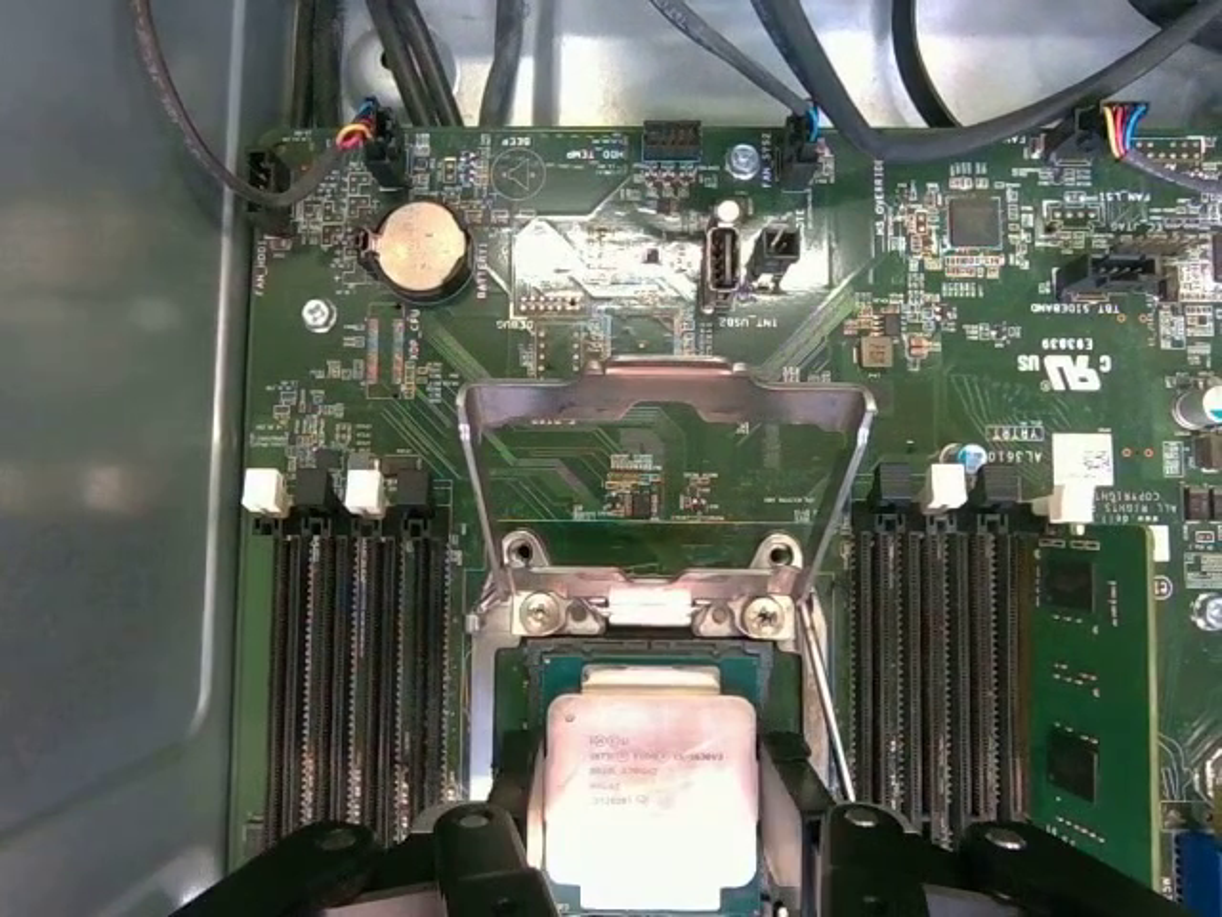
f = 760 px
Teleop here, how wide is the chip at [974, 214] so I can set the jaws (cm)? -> 1.2
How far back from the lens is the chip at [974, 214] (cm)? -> 16.8
